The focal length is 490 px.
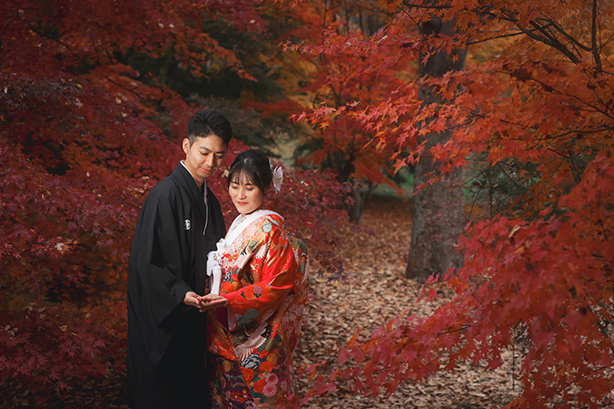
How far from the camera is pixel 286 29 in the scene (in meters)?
11.0

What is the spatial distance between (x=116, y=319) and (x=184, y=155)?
1547 mm

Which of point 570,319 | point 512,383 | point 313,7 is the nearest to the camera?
point 570,319

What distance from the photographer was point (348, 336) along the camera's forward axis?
6.45 meters

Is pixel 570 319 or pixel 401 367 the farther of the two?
pixel 401 367

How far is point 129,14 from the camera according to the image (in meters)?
4.56

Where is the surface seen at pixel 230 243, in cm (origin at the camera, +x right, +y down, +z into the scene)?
(-41, 21, 264)

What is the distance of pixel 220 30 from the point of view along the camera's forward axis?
10.2 meters

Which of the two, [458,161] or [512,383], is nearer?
[458,161]

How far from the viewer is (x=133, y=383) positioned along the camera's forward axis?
2.62 m

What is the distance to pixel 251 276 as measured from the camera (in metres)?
2.61

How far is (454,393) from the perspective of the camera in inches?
191

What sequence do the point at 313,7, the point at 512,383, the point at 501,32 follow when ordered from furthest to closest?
the point at 313,7 → the point at 512,383 → the point at 501,32

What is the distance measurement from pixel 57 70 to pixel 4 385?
3.00 meters

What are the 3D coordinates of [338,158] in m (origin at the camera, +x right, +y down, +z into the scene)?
(0.85, -1.25, 13.07)

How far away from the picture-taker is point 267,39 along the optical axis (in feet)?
35.8

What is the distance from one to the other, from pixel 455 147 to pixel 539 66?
0.68 m

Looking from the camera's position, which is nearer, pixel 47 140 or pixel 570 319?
pixel 570 319

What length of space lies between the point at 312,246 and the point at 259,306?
8.60ft

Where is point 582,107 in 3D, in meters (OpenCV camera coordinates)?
(1.23, -0.43, 2.12)

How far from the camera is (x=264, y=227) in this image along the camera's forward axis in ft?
8.49

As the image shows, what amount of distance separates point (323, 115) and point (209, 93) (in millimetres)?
7934

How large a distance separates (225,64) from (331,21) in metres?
2.67
